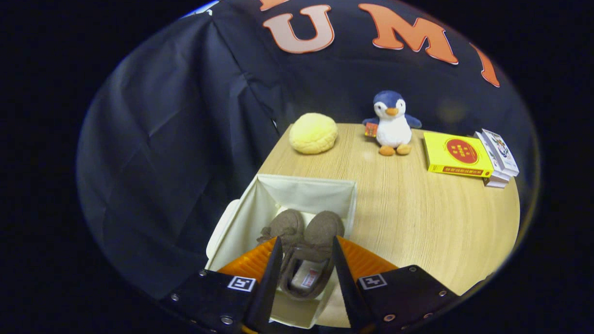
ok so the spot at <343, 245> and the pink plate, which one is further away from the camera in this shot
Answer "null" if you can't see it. null
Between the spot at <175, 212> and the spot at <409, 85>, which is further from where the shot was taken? The spot at <175, 212>
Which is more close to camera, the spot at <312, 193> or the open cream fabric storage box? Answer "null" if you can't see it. The spot at <312, 193>
